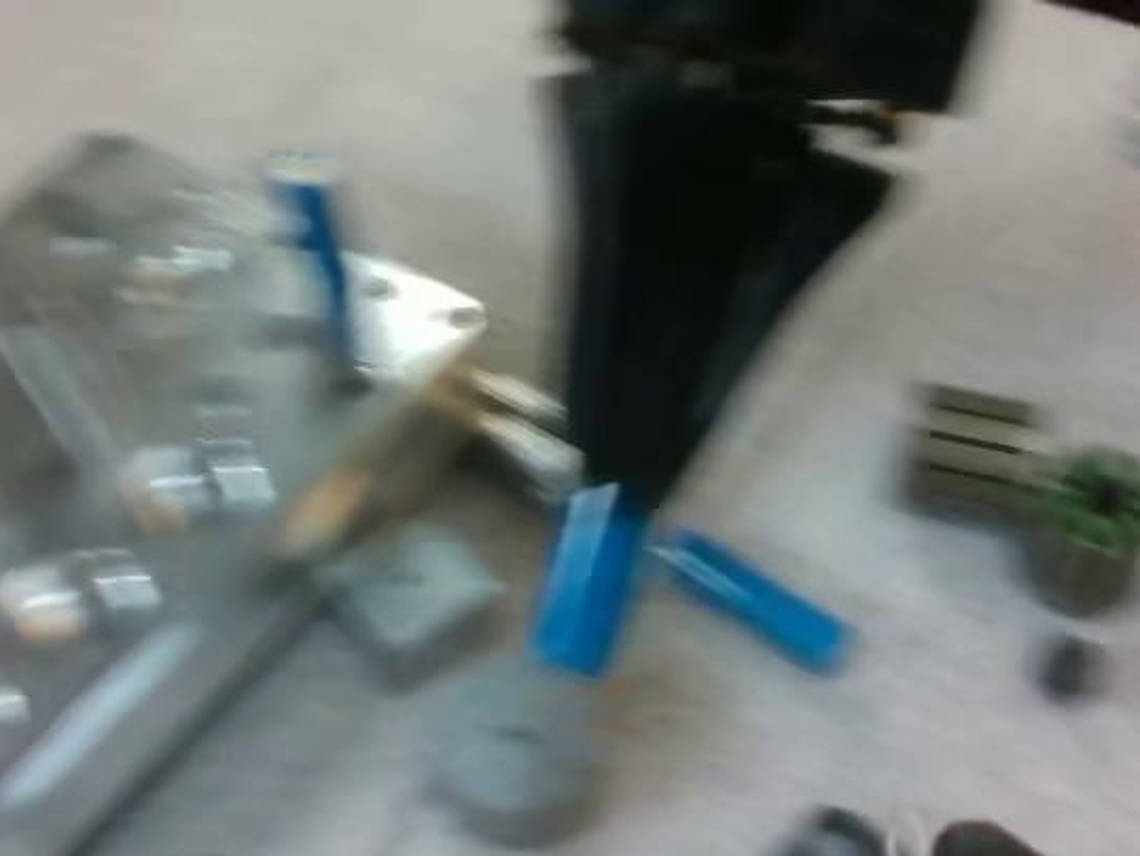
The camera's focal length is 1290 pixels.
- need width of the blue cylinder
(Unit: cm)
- 1.6 centimetres
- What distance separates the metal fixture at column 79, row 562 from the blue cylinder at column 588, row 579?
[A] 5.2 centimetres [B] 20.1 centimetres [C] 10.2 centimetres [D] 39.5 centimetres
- [B]
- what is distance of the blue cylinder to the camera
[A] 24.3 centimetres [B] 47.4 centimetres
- [A]
